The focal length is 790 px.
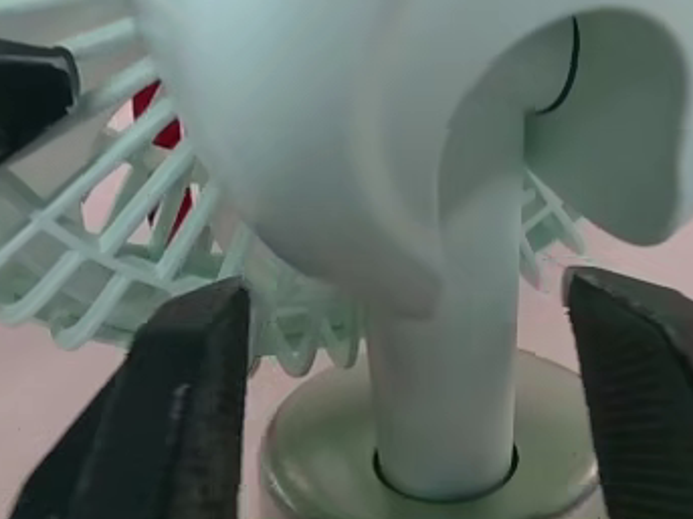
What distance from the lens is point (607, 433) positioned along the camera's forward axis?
0.10 meters

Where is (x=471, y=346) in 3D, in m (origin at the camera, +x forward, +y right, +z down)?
(0.092, 0.014, 0.010)

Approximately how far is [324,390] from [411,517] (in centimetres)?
2.7

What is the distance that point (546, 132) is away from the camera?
0.08 m

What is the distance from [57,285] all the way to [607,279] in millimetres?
68

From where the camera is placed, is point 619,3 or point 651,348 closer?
point 619,3

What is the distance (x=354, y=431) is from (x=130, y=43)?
0.06 metres

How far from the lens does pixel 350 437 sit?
0.386 ft

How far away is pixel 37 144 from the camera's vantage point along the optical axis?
8.0 cm

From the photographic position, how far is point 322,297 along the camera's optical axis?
11.0 cm

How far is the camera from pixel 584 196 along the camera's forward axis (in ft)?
0.26

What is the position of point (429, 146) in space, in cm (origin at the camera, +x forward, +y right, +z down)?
(6.0, 0.6, -0.9)

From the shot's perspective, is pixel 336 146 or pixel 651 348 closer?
pixel 336 146

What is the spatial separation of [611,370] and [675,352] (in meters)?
0.02

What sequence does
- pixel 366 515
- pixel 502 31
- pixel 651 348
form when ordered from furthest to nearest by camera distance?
pixel 366 515 > pixel 651 348 > pixel 502 31

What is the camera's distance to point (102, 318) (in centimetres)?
9.5

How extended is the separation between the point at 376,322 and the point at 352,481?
0.03 meters

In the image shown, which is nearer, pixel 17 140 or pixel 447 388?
pixel 17 140

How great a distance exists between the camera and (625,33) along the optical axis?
0.06m

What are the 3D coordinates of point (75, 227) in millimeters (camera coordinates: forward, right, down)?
(89, -31, -4)

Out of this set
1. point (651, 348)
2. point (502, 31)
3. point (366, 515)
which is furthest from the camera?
point (366, 515)

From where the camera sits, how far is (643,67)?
2.55 inches
